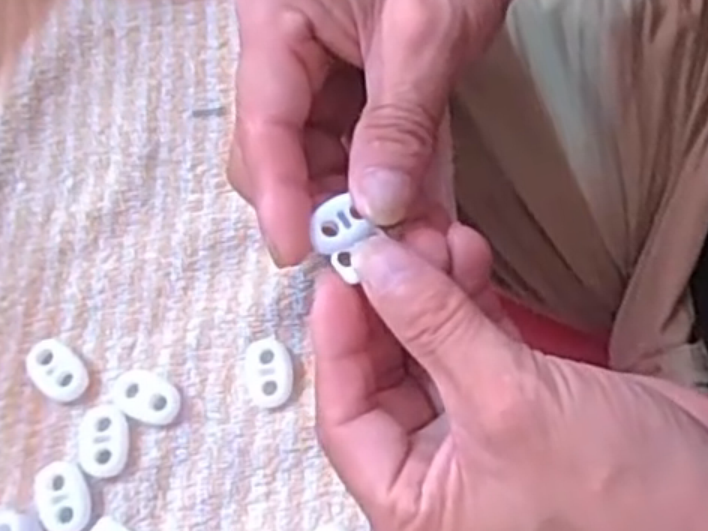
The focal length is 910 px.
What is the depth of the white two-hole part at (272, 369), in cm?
30.3
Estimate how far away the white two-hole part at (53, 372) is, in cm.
30.2
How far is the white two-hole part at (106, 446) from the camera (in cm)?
29.2
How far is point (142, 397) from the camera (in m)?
0.296
